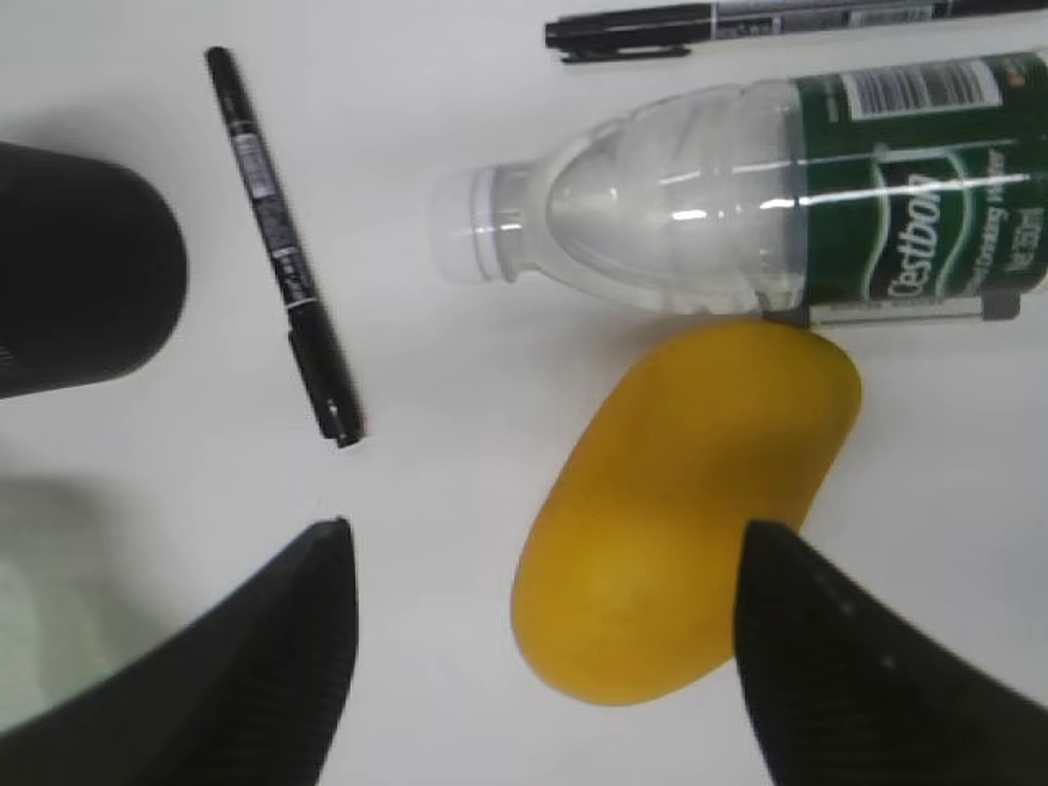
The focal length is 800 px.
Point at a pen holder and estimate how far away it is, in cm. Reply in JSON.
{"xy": [92, 252], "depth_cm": 23.8}
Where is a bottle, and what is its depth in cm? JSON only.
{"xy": [875, 189], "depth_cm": 17.9}
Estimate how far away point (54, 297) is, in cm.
22.7
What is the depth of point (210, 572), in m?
0.28
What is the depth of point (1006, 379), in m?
0.23
